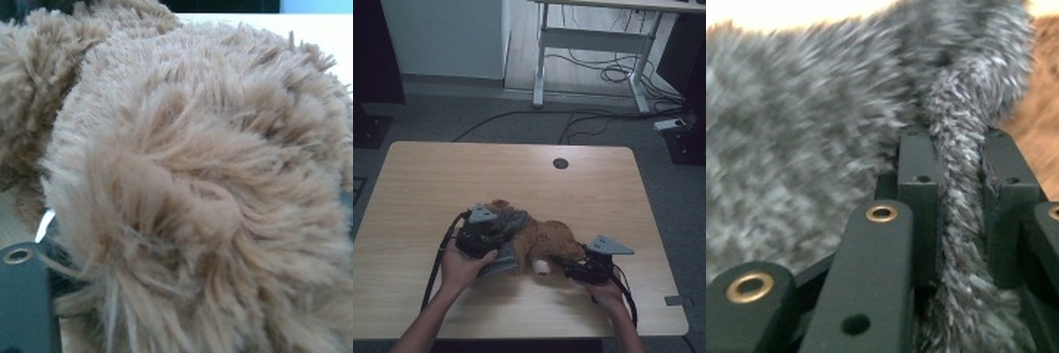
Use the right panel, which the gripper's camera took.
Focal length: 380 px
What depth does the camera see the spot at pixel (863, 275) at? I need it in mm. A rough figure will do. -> About 62 mm.
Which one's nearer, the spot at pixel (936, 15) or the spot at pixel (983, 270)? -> The spot at pixel (983, 270).
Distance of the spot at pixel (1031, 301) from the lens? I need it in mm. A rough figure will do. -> About 73 mm.
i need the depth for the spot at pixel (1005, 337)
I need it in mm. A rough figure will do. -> About 79 mm.
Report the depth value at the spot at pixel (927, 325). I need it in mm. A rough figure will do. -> About 89 mm.
